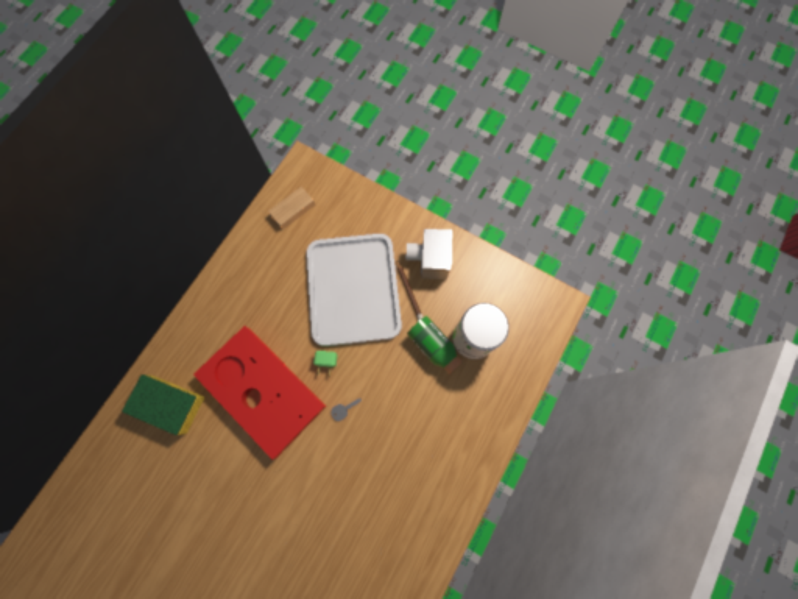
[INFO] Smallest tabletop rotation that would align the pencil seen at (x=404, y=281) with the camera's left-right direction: 69°
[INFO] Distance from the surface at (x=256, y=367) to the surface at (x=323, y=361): 11 cm
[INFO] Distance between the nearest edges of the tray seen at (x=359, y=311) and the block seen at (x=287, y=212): 6 cm
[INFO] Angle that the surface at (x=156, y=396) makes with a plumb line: 90°
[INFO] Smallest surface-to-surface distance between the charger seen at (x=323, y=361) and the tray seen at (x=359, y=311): 1 cm
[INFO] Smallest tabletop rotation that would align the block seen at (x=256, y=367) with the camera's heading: 47°
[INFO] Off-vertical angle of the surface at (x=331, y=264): 90°
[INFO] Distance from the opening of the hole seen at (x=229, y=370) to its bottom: 1 cm
